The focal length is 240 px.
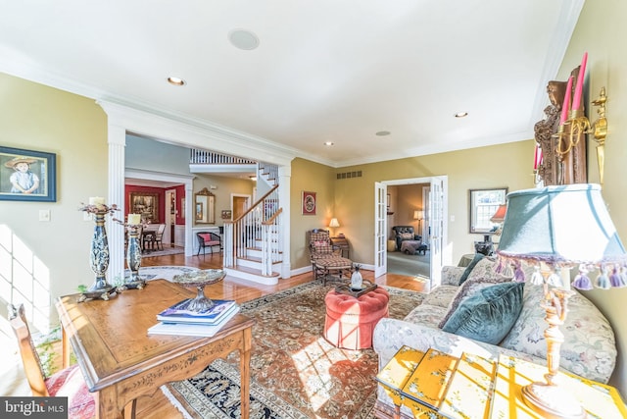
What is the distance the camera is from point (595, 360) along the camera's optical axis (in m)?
0.96

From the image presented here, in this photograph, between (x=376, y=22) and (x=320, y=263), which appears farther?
(x=320, y=263)

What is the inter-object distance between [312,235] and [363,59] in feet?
12.3

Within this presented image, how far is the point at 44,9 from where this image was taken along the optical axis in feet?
5.52

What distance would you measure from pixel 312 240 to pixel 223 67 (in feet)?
12.1

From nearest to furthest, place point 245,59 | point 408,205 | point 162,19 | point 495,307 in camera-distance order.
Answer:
point 495,307 < point 162,19 < point 245,59 < point 408,205

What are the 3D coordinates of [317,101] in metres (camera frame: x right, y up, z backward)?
(0.05, 1.31, -2.96)

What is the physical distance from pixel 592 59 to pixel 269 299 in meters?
3.84

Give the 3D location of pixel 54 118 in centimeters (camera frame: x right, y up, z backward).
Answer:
(-267, 94, -251)

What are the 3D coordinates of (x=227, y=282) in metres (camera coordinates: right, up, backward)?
(-1.64, -1.39, -4.66)

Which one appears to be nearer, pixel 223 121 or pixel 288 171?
pixel 223 121

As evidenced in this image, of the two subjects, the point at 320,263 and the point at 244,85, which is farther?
the point at 320,263

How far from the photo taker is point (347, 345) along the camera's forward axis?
2346 millimetres

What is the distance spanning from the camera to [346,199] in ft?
20.2

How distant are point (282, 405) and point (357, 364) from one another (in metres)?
0.75

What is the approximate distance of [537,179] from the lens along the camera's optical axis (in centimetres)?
256

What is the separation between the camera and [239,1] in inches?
62.9

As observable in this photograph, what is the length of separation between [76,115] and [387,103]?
350 cm

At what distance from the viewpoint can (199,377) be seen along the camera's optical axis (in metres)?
1.91

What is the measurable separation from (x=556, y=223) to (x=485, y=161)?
4390 millimetres

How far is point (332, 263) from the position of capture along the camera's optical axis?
454cm

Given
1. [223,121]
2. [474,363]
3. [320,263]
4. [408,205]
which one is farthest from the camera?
[408,205]

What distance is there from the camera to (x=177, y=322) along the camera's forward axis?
3.77 feet
